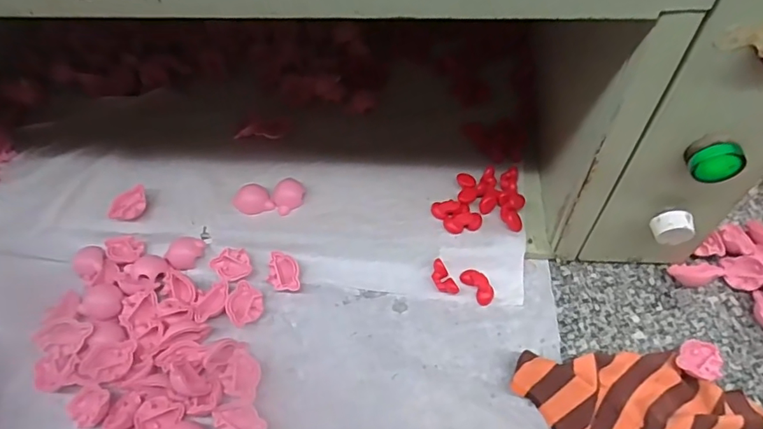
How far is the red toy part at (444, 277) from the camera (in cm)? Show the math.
Endpoints: (434, 259), (456, 294)
Actual span ≈ 3.3 cm
Apparent span = √((456 - 434)² + (294 - 259)²) = 41 px
Focal length ≈ 500 px
Distance = focal length · actual span / apparent span = 500 · 3.3 / 41 = 40.2 cm
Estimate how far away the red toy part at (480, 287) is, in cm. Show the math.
Endpoints: (465, 270), (491, 302)
Actual span ≈ 3.3 cm
Apparent span = √((491 - 465)² + (302 - 270)²) = 41 px
Distance = focal length · actual span / apparent span = 500 · 3.3 / 41 = 40.2 cm
